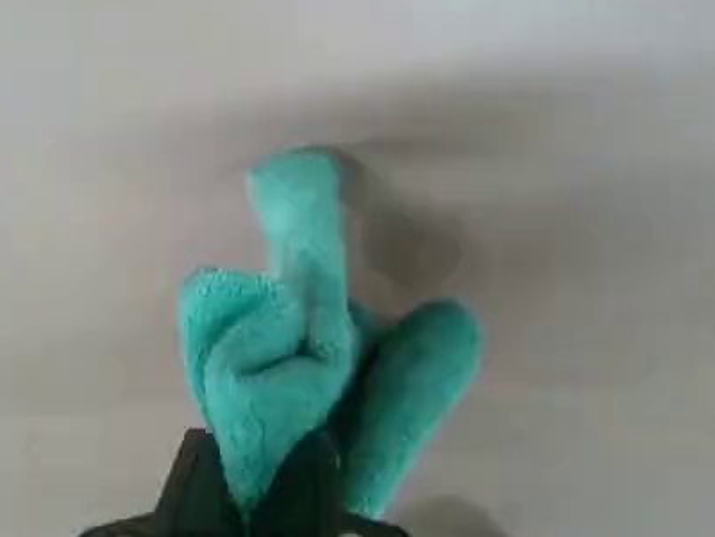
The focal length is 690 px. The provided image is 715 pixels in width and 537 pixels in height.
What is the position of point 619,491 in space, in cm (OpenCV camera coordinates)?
(12.0, 10.2, 32.9)

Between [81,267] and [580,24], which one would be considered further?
[81,267]

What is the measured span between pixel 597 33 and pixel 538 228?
0.079 metres

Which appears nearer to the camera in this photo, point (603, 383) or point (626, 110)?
point (626, 110)

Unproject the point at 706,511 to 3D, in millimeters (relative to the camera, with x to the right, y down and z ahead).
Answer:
(157, 109, 326)

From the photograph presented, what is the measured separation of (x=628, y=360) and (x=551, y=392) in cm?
3.5

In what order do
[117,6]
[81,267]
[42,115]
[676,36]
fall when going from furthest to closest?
[81,267] → [42,115] → [117,6] → [676,36]

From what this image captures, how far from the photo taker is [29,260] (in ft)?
1.100

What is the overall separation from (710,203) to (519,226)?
0.237ft

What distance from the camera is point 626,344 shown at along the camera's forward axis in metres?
0.304

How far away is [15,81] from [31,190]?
2.04 inches

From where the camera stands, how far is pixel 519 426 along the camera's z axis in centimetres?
32.5

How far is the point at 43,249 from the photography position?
1.089ft

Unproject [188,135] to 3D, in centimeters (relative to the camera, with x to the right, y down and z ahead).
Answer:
(-7.5, -5.9, 30.0)

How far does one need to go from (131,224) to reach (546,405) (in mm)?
208

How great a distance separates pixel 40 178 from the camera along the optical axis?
31.8 cm

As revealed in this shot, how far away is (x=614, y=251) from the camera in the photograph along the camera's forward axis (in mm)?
291

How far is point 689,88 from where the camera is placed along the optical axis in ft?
0.869

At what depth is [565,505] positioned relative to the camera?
336 mm

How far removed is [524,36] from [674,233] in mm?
99

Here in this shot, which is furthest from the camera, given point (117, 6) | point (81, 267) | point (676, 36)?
point (81, 267)

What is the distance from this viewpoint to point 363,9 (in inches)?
10.68
